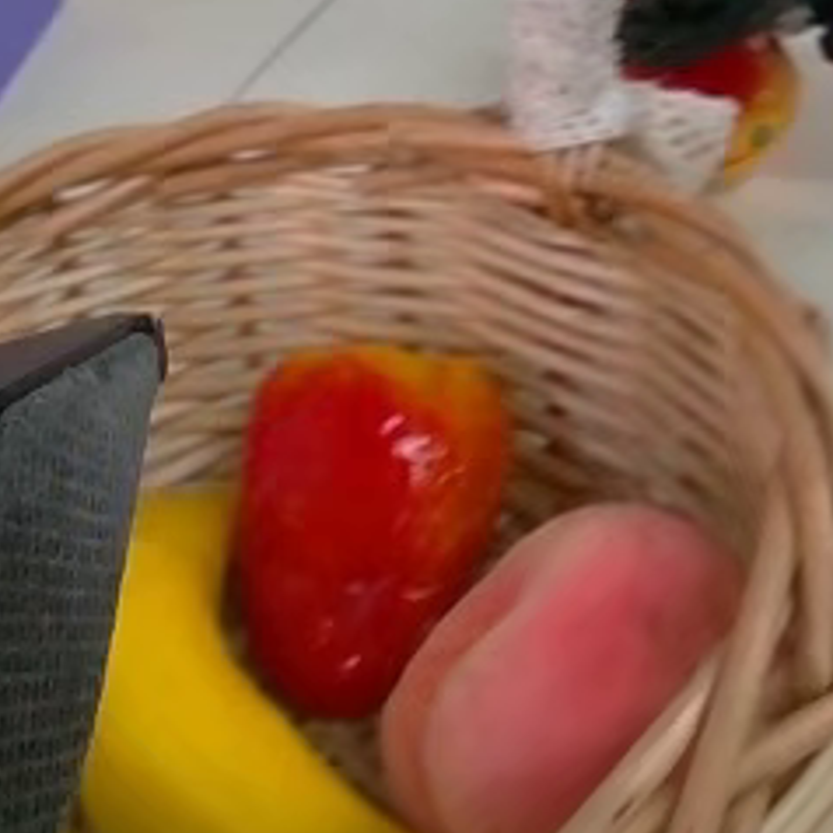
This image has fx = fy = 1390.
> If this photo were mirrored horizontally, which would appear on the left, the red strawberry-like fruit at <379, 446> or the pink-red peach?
the pink-red peach
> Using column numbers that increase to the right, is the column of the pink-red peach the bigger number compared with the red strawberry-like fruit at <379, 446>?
yes
